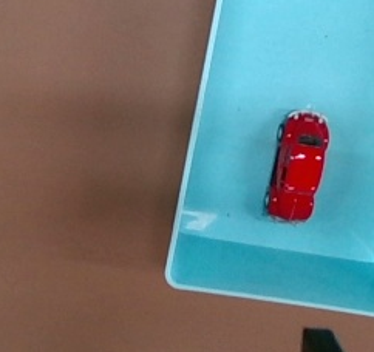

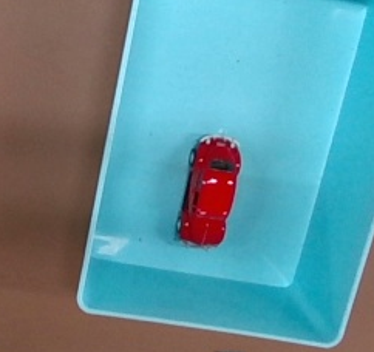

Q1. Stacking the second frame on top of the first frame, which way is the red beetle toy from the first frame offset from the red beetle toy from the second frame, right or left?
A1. Right.

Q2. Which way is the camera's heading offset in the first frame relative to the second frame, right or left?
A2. Left.

